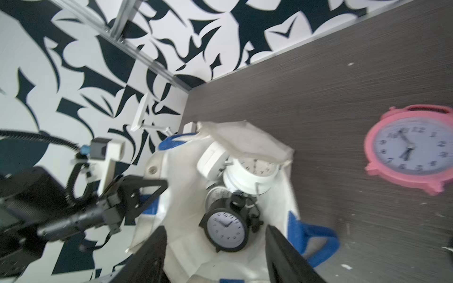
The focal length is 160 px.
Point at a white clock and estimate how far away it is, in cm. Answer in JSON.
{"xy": [249, 174], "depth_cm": 32.2}
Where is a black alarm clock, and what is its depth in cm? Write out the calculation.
Position in the image: (228, 219)
Opposite edges: (208, 238), (257, 206)
Span in the image = √((257 − 208)² + (238 − 206)²) = 59 px
Actual span ≈ 13.3 cm
Depth = focal length × actual span ÷ span in the image = 160 × 13.3 ÷ 59 = 36.1 cm
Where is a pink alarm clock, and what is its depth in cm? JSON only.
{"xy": [404, 150], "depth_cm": 24.1}
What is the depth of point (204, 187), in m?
0.418
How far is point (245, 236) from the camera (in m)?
0.334
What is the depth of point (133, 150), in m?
0.798
